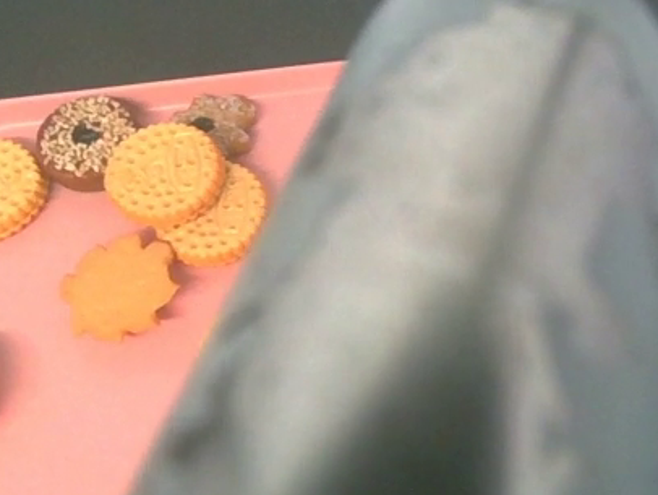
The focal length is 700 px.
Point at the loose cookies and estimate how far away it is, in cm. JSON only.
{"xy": [166, 174], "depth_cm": 28.2}
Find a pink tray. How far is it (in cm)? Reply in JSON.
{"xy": [26, 477], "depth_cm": 24.1}
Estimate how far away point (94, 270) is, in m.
0.268
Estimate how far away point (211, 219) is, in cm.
28.3
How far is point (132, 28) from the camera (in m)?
0.357
